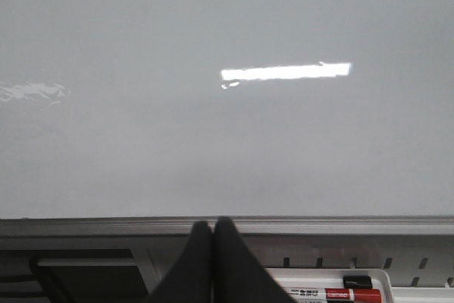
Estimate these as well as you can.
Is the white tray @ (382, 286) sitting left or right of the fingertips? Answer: Easy: right.
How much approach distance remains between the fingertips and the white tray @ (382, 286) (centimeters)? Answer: Looks like 25.9 cm.
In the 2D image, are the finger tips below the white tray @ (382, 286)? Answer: No.
